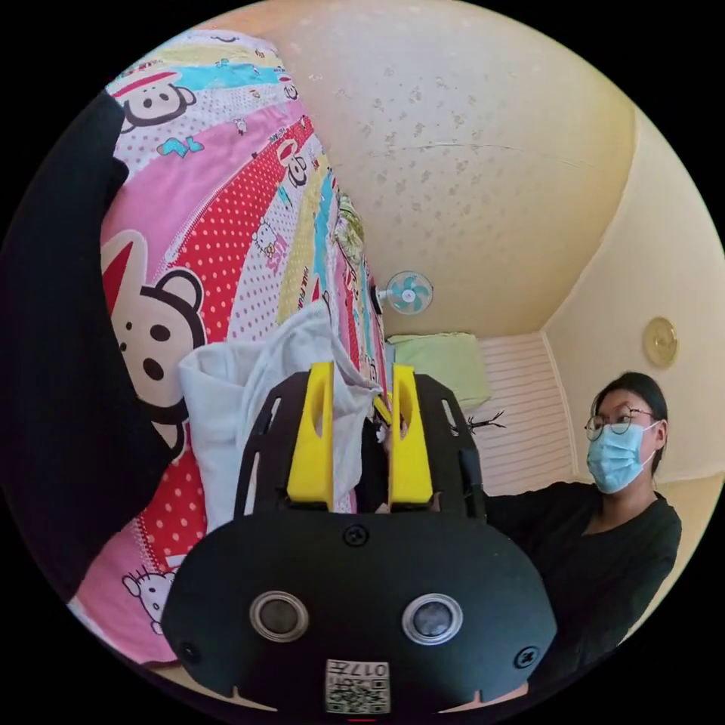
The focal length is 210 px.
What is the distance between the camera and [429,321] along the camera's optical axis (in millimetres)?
2562

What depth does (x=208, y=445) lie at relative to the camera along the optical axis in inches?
7.64

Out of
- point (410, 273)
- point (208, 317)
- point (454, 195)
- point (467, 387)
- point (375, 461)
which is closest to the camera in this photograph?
point (208, 317)

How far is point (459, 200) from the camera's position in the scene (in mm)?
1152

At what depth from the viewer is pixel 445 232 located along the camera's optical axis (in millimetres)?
1422

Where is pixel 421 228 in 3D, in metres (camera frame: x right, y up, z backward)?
(0.418, 1.092, -1.387)

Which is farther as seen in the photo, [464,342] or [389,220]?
[464,342]

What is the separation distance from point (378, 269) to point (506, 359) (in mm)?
2433

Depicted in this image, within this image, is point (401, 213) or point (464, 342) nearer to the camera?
point (401, 213)

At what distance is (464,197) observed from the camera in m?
1.126

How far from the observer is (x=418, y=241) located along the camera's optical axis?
1495mm

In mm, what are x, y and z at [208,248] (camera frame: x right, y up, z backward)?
(-233, 181, -228)

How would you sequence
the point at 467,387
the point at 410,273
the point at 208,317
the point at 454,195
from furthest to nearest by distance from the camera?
the point at 467,387 → the point at 410,273 → the point at 454,195 → the point at 208,317

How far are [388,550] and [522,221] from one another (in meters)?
2.192

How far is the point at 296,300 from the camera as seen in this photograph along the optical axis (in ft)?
1.603

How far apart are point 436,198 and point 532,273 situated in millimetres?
1454

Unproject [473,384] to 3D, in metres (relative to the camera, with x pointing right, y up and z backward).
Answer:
(1.404, -0.166, -2.603)

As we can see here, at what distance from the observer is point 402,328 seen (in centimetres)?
269.6

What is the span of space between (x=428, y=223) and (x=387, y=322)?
1.306 m

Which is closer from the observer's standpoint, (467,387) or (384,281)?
(384,281)

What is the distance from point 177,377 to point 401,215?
1637mm

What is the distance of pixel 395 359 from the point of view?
8.701ft

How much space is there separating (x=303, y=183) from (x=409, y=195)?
3.026 feet
